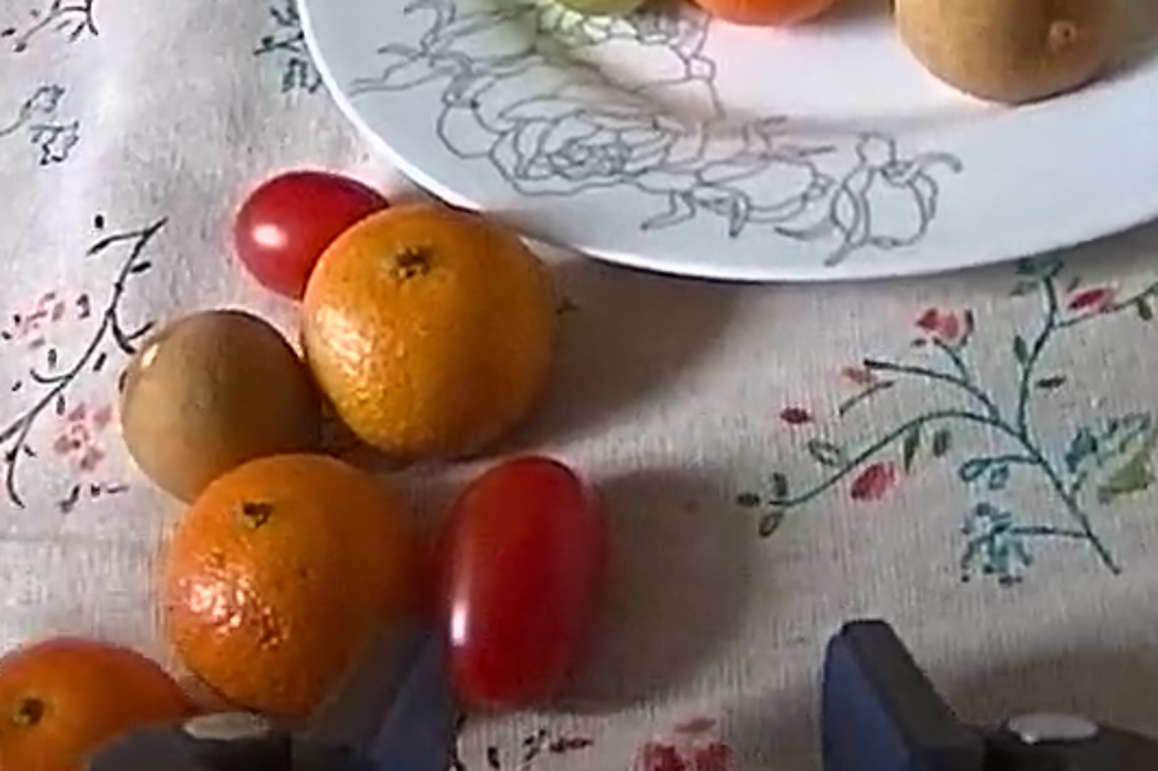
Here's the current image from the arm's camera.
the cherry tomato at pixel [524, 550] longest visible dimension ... 3.0 cm
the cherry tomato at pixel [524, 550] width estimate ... 1.9 cm
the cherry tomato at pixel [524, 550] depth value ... 18.6 cm
